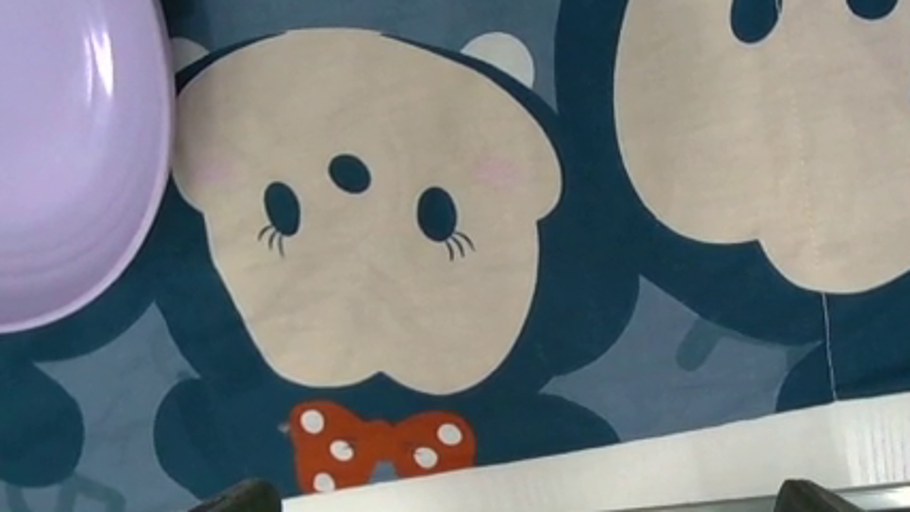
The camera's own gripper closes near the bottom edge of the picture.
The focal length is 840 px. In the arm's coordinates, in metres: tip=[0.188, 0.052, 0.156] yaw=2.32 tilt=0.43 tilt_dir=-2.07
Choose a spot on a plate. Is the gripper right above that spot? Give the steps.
Plate: at (18, 67)
Spot straight below the gripper: (592, 244)
Error right in the image ~ -0.191 m
Error up in the image ~ 0.051 m
Image right, in the arm's axes = (cos(yaw), sin(yaw)) = (cos(2.32), sin(2.32)) = (-0.681, 0.732)
Image up, in the arm's axes = (-sin(yaw), cos(yaw)) = (-0.732, -0.681)
Move = error right * image right + error up * image up = -0.191 * (-0.681, 0.732) + 0.051 * (-0.732, -0.681) = (0.093, -0.175) m
New position = tip + move = (0.188, 0.052) + (0.093, -0.175) = (0.281, -0.123) m
Distance to move = sqrt(0.093**2 + (-0.175)**2) = 0.198 m
Lined up (within 0.02 m)? 0.198 >= 0.02, so no
